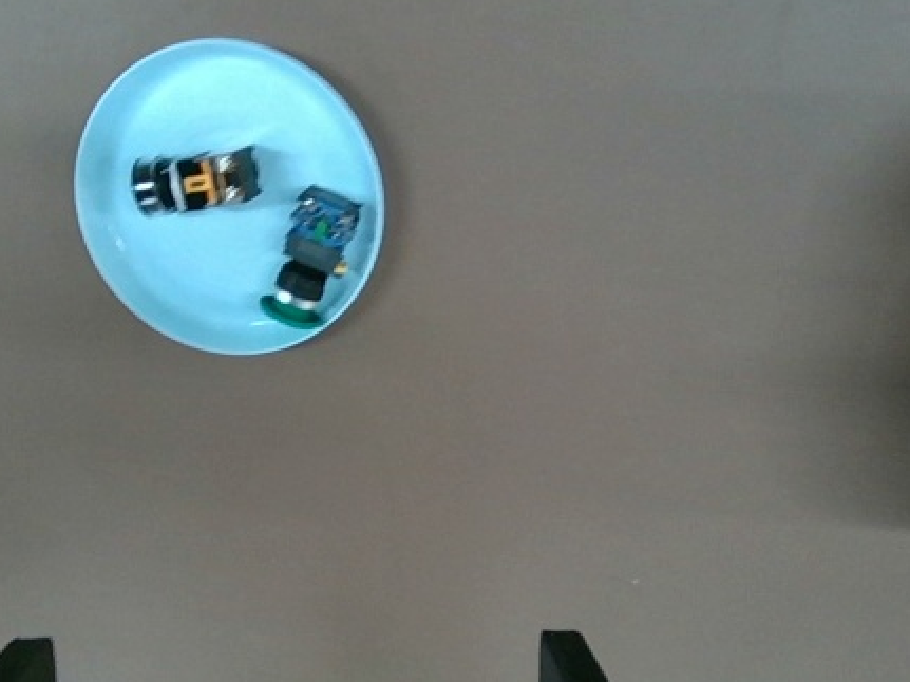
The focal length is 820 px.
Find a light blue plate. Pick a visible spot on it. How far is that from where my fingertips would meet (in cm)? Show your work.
Where the fingertips would meet: at (303, 650), depth ~ 16.4 cm
Light blue plate: at (191, 273), depth ~ 51.0 cm
Ahead = object depth - fingertip depth = 51.0 - 16.4 = 34.6 cm
Right of the fingertips ~ -9.2 cm
Down from the fingertips ~ -10.4 cm
Straight-line distance = sqrt(ahead**2 + right**2 + down**2) = sqrt(34.6**2 + (-9.2)**2 + (-10.4)**2) = 37.3 cm
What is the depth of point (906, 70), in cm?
41.1
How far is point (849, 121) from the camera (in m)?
0.423
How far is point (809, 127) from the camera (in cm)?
42.7
